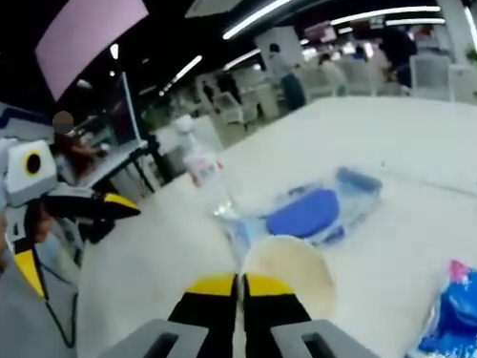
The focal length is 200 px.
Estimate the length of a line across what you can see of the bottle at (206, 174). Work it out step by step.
True size ≈ 17.6 cm
Opposite edges: (182, 116), (222, 211)
Apparent size = √((222 - 182)² + (211 - 116)²) = 103 px
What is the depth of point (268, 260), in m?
0.123
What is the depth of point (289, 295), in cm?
7.7
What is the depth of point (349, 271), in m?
0.171
